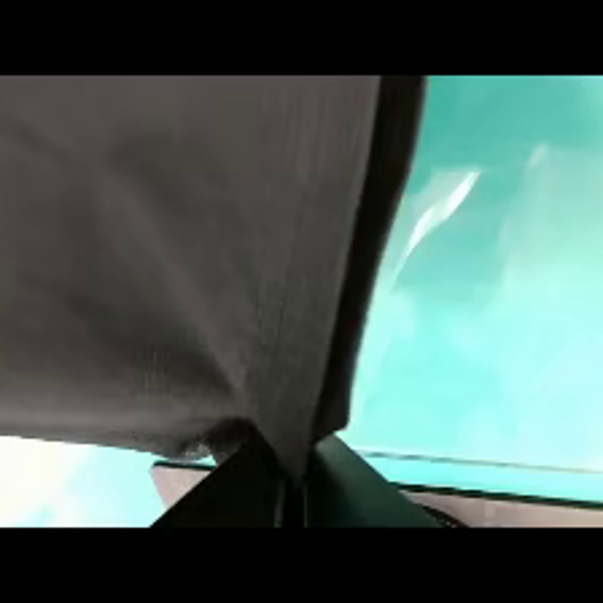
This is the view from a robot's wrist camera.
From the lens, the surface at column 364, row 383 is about 26 centimeters away.
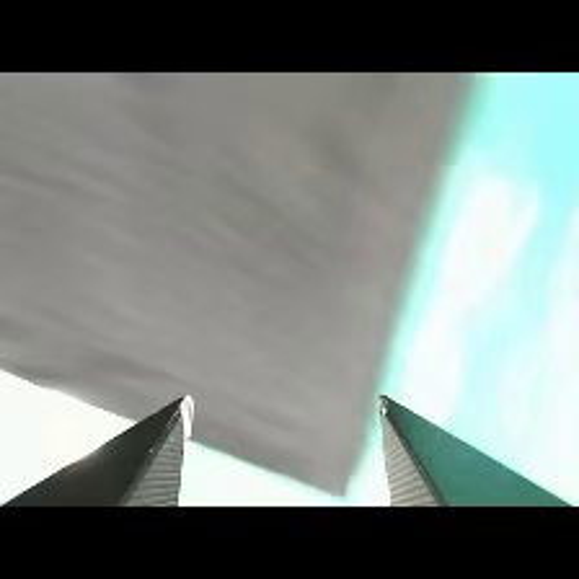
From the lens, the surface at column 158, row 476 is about 14 centimeters away.
